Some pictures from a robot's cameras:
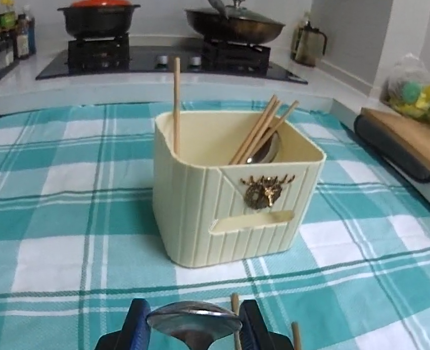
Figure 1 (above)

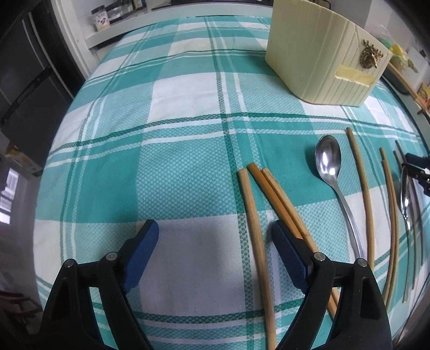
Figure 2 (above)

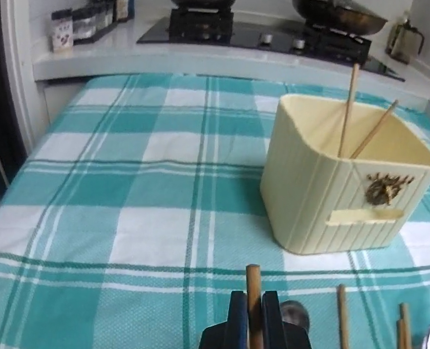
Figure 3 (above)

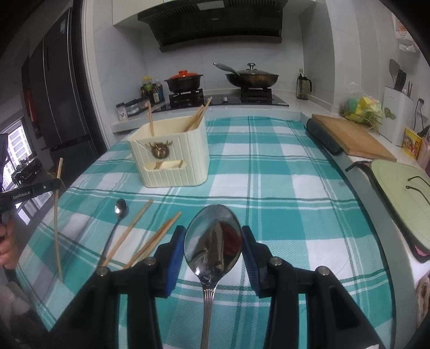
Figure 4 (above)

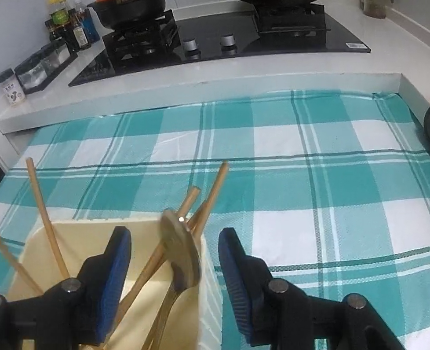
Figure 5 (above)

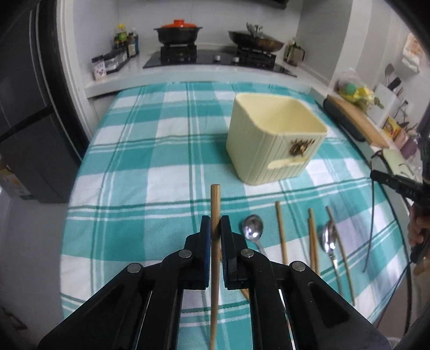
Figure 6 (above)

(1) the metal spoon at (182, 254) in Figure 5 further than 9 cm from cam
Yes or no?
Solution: Yes.
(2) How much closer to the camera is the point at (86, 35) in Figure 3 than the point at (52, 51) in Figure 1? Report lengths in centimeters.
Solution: 28.1
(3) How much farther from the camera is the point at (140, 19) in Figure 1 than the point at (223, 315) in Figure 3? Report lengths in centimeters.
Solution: 83.5
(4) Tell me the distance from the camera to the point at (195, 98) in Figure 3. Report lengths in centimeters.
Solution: 56.9
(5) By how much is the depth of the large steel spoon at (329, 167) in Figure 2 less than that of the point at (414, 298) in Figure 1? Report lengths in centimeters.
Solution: 19.5
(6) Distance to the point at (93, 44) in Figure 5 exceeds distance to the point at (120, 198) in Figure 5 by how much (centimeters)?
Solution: 49.3
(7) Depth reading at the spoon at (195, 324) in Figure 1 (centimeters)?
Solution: 10.0
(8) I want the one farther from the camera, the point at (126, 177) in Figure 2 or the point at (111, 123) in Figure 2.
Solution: point at (111, 123) in Figure 2
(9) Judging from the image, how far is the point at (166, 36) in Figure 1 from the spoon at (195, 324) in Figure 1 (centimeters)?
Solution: 120.8
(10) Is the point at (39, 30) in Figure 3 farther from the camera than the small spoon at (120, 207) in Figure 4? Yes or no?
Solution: Yes.
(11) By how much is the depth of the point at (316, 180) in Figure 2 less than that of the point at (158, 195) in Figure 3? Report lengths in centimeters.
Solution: 22.7
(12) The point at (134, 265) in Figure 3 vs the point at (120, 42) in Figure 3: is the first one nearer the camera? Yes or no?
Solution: Yes.
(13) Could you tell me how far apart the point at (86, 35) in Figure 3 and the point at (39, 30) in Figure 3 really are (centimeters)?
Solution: 13.7
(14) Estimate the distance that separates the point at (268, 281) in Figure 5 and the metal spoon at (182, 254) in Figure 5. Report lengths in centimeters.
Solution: 8.8
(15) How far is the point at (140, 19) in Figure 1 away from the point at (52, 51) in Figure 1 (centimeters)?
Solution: 34.5
